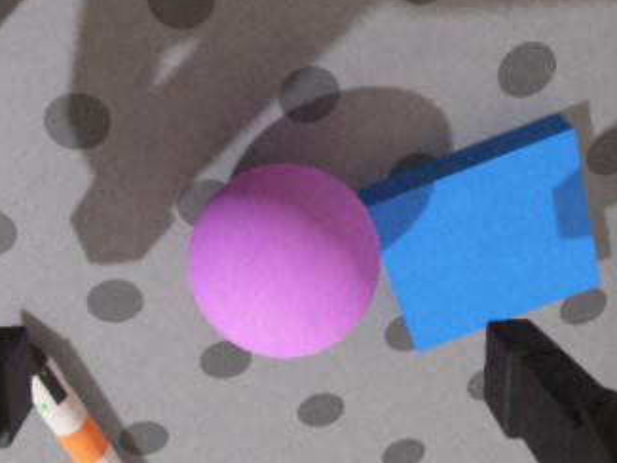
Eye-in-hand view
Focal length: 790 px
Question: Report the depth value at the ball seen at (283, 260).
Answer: 0.157 meters.

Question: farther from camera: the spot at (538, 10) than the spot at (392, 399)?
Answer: No.

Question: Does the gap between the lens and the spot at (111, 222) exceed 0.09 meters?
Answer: Yes.

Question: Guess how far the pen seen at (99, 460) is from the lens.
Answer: 0.223 meters.

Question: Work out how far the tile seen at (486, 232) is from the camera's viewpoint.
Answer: 0.202 meters.

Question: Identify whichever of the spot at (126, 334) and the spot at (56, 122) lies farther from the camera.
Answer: The spot at (126, 334).

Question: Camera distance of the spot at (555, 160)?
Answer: 0.192 meters.

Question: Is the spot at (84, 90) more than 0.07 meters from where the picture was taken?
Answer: Yes.

